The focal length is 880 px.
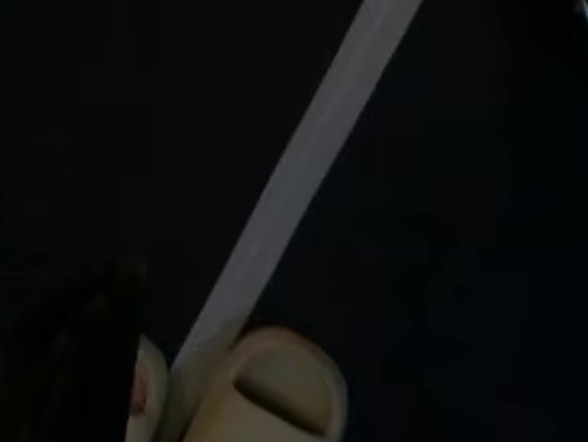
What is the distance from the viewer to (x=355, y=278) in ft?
2.029

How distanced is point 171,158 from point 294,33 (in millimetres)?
121

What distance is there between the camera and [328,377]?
2.035 feet

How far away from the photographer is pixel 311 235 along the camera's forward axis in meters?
0.611

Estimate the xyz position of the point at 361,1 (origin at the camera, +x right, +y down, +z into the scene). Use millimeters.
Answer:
(44, -141, 555)

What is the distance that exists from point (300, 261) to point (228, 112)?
0.115m

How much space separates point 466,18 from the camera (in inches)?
21.59

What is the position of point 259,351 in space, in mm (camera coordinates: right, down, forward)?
(-24, 91, 616)

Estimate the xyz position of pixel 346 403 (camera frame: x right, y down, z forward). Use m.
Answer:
(0.038, 0.131, 0.630)

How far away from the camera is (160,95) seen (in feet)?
1.941

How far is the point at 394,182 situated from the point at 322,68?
0.299 feet

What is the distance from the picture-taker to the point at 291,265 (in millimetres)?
618

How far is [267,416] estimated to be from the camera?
610 millimetres

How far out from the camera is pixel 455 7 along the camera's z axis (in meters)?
0.547

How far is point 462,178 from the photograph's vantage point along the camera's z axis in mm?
585

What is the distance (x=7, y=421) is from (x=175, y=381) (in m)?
0.578
